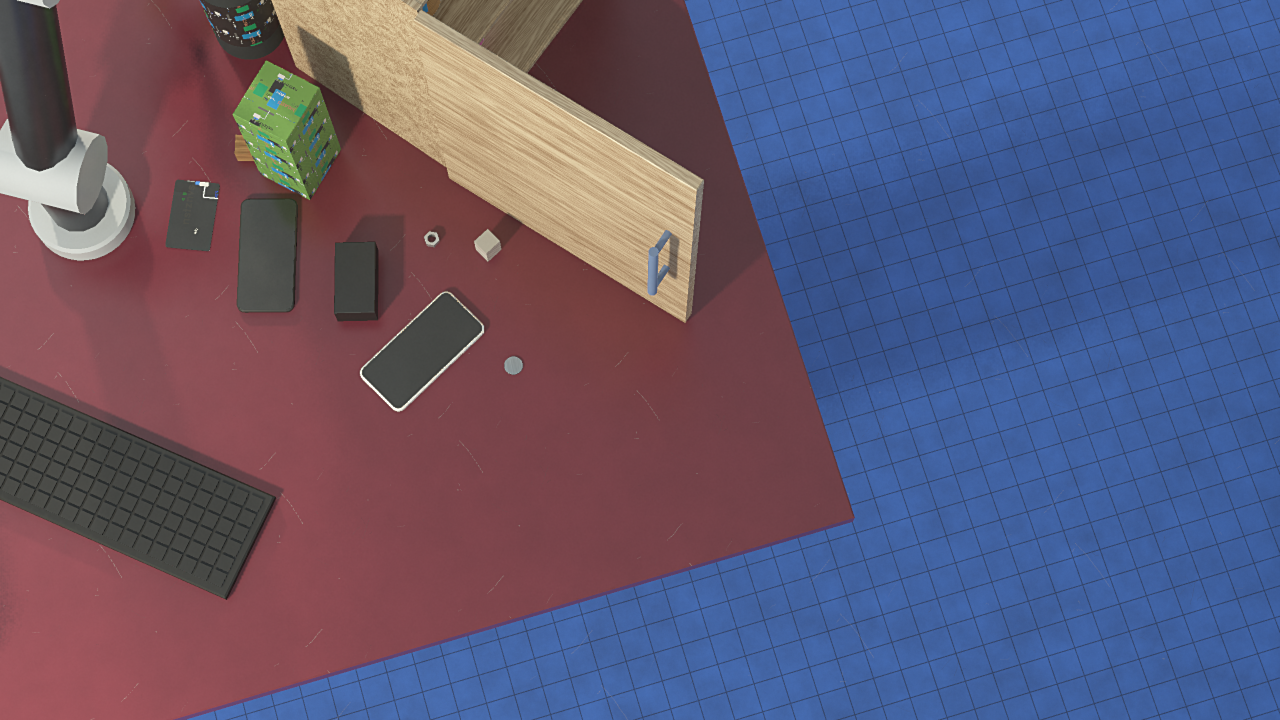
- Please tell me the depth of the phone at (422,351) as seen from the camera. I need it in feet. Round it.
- 9 feet
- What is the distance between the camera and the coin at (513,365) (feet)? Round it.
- 9 feet
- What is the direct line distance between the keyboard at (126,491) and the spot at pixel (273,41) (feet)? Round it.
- 2 feet
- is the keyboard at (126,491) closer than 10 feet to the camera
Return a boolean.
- True
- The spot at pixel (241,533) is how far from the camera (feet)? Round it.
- 9 feet
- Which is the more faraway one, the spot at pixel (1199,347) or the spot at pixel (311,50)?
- The spot at pixel (1199,347)
